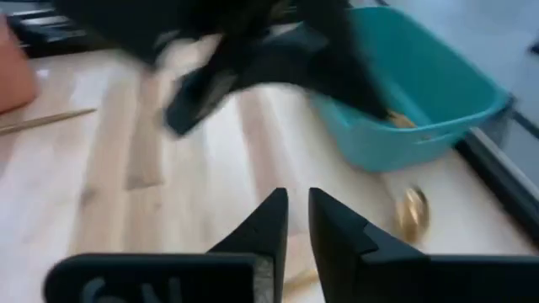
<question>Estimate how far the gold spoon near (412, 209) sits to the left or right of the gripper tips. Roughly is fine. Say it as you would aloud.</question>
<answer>right twelve centimetres</answer>
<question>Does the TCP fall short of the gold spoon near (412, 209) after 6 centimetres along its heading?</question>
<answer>yes</answer>
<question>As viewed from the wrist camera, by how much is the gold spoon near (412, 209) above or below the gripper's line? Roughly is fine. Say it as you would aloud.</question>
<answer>down nine centimetres</answer>
